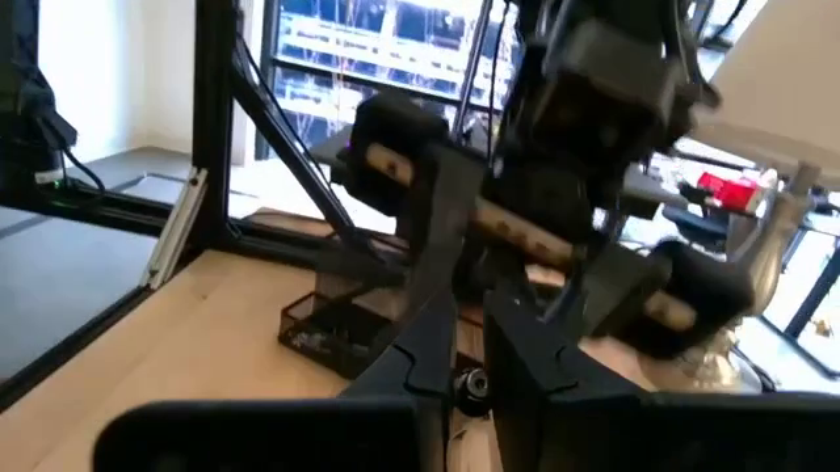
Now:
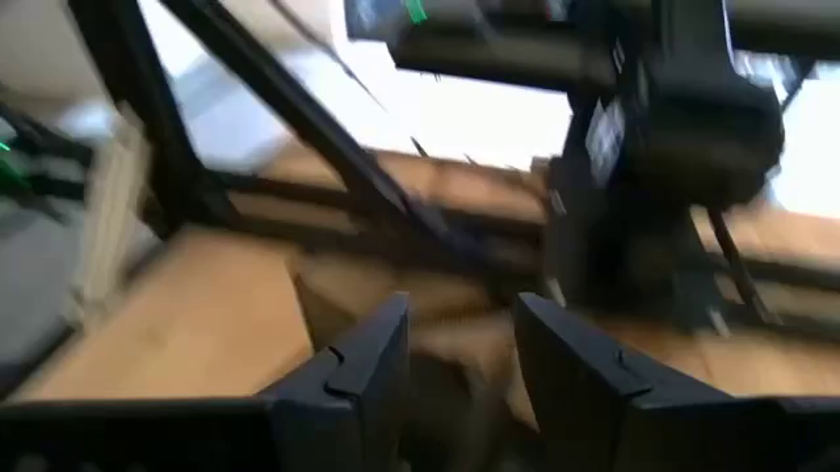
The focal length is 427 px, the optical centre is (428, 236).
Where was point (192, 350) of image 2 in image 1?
[227, 304]
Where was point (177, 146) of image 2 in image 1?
[220, 196]
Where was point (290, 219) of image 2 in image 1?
[278, 250]
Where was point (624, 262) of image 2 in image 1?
[468, 279]
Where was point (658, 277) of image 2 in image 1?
[484, 286]
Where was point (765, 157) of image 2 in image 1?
moved
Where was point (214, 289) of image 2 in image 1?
[233, 280]
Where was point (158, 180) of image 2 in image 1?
[199, 215]
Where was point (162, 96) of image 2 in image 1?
[223, 167]
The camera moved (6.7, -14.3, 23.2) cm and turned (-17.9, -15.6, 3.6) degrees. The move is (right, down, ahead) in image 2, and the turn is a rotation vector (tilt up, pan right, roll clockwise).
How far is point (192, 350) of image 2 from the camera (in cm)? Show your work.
Same point in image 1: (227, 304)
Lens distortion: small
Without the rotation = (227, 304) rotated by (17.9, 15.6, -3.6) degrees = (357, 177)
Parallax in y = 177 − 350 = -173 px
Pixels from centre = 177 − 236 = -59 px
Depth = (focal length × move down − pixels from centre × move ahead) / parallax = (427 × (-14.3) − (-59) × 23.2) / (-173) = (-6106.1 − (-1368.8)) / (-173) = -4737.3 / (-173) = 27.4 cm
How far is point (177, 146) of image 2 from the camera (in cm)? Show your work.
Same point in image 1: (220, 196)
Lens distortion: small
Without the rotation = (220, 196) rotated by (17.9, 15.6, -3.6) degrees = (335, 72)
Parallax in x = 335 − 177 = 158 px
Pixels from centre = 335 − 428 = -93 px
Depth = (focal length × move right − pixels from centre × move ahead) / parallax = (427 × 6.7 − (-93) × 23.2) / 158 = (2860.9 − (-2157.6)) / 158 = 5018.5 / 158 = 31.8 cm
